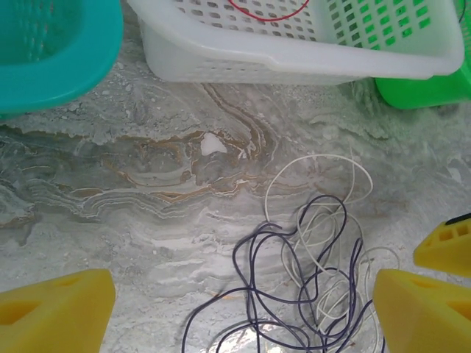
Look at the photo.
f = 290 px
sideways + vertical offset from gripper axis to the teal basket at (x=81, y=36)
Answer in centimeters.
To line the gripper up with the teal basket at (x=81, y=36) in its own frame, it should move 5.2 cm left and 7.3 cm up.

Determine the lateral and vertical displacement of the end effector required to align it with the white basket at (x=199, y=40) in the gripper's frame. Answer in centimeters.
Aligning the claw with the white basket at (x=199, y=40) in the gripper's frame takes 1.8 cm left and 7.1 cm up.

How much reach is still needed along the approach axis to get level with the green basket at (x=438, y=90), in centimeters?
Ignoring sideways offset, the green basket at (x=438, y=90) is ahead of the fingertips along the gripper's pointing direction by 21.8 cm.

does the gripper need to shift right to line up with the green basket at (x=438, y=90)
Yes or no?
yes

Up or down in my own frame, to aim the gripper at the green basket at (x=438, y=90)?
In gripper coordinates, pointing straight at the green basket at (x=438, y=90) requires the gripper to move up.

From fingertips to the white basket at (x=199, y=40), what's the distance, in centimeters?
The white basket at (x=199, y=40) sits 9.2 cm from the gripper's fingertips.

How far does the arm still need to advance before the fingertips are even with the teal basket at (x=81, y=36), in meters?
Ignoring sideways offset, the teal basket at (x=81, y=36) is ahead of the fingertips along the gripper's pointing direction by 0.032 m.

